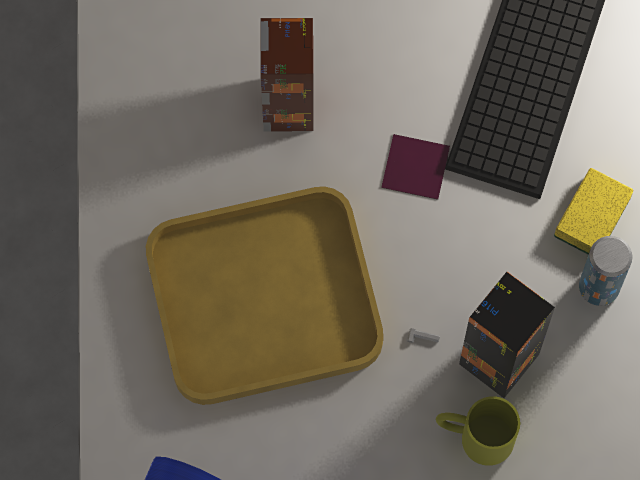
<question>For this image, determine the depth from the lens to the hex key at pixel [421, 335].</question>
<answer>3.1 m</answer>
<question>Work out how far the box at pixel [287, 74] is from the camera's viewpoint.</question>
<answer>3.0 m</answer>
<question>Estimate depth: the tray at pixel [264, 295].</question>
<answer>3.1 m</answer>
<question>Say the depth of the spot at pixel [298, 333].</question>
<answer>3.1 m</answer>
